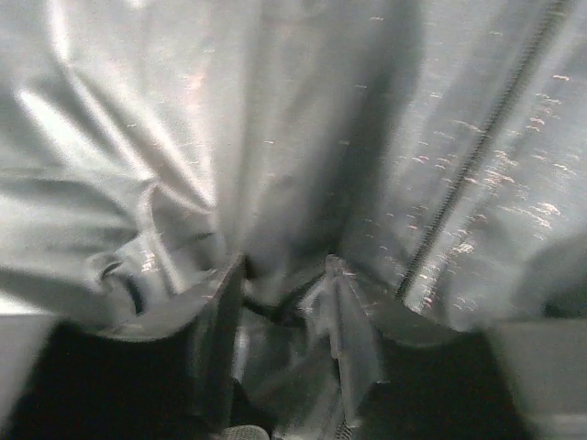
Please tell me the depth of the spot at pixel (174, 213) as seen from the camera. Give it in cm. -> 18.2 cm
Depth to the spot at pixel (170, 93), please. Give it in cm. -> 15.7 cm
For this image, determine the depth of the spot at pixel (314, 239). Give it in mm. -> 153 mm
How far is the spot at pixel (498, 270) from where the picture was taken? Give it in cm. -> 13.1 cm
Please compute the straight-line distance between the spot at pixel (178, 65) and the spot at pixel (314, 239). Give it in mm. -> 93 mm
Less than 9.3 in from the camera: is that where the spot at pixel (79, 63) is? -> yes
